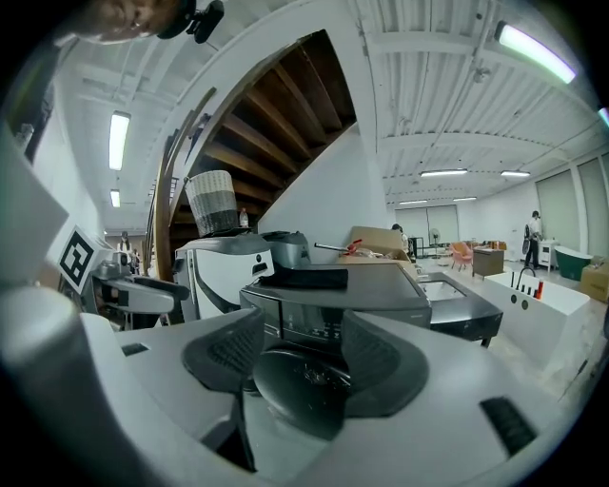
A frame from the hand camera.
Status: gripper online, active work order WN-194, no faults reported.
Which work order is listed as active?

WN-194

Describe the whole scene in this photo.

A wide, fisheye view shows a large white room with long ceiling lights and a staircase rising at the centre. Grey gripper jaws with black pads fill the foreground, with black and white equipment just beyond them. Further back on the right are some chairs, boxes, a dark green tub-like object and a standing figure in dark and white.

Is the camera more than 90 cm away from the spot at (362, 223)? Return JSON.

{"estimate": true}

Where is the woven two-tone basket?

It is on top of the white and black machine, in front of the stairs.

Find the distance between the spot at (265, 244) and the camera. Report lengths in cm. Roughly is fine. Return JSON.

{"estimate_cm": 104}

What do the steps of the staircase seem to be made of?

Dark brown wood

